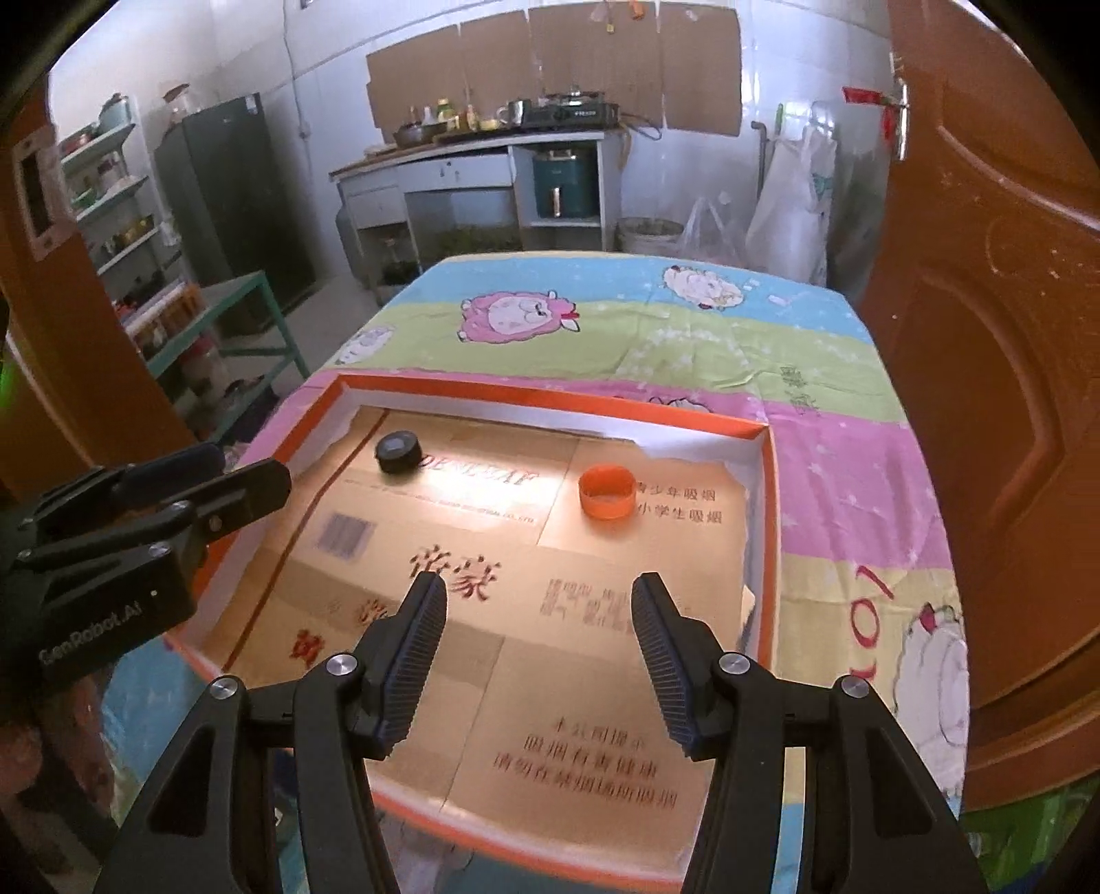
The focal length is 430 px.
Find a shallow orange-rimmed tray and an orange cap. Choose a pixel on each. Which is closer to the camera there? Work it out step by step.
Shallow orange-rimmed tray: pixel (551, 399), depth ≈ 25.3 cm
Orange cap: pixel (607, 494), depth ≈ 22.3 cm
Comparison: 22.3 < 25.3
Closer: orange cap
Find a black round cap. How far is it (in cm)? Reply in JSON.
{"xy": [399, 451], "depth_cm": 25.5}
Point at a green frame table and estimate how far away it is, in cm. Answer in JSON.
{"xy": [234, 291], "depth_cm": 107.1}
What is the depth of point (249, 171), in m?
1.541
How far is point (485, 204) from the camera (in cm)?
165.5
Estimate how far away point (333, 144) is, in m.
1.693
